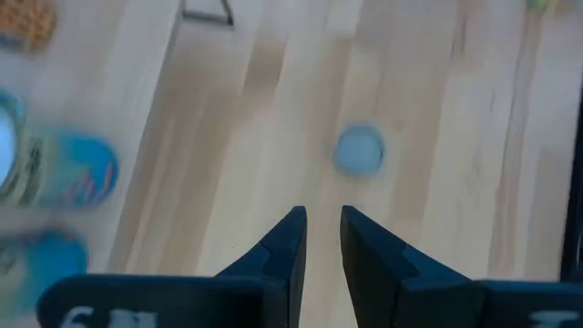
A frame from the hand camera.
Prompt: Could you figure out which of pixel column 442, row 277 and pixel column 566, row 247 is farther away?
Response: In terms of distance to the camera, between pixel column 442, row 277 and pixel column 566, row 247 the larger belongs to pixel column 566, row 247.

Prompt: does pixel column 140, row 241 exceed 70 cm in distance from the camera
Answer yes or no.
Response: No

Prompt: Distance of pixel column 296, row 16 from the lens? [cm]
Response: Relative to the camera, pixel column 296, row 16 sits at a depth of 44.6 cm.

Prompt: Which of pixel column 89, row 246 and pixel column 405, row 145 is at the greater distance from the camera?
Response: Comparing pixel column 405, row 145 and pixel column 89, row 246, the more distant object is pixel column 405, row 145.

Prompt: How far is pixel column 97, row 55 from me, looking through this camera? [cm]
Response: From the viewpoint of this photo, pixel column 97, row 55 is 28.5 cm away.

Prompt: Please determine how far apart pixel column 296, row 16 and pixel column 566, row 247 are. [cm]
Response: The segment joining pixel column 296, row 16 and pixel column 566, row 247 has a length of 49.2 cm.

